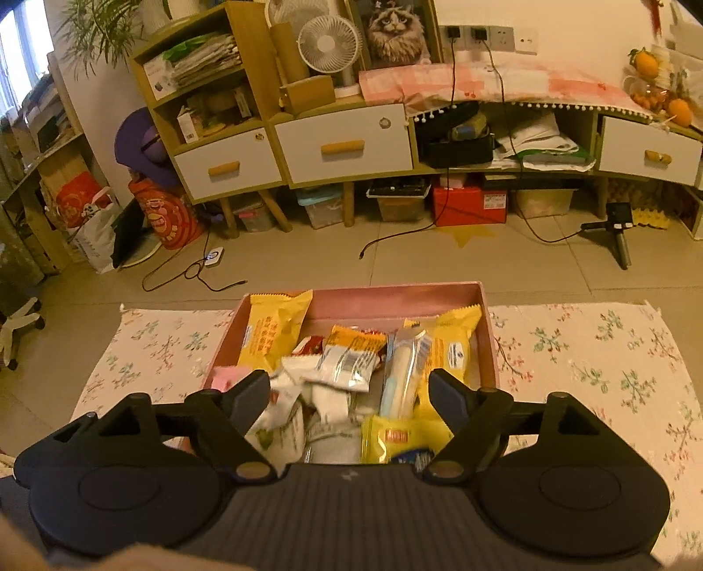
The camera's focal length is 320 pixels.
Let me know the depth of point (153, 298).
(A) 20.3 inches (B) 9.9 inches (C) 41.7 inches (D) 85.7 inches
(C)

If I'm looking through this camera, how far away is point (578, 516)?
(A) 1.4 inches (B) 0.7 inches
(A)

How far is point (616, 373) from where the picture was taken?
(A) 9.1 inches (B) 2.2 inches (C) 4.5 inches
(A)

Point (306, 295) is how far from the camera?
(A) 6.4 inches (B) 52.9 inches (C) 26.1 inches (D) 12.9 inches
(D)

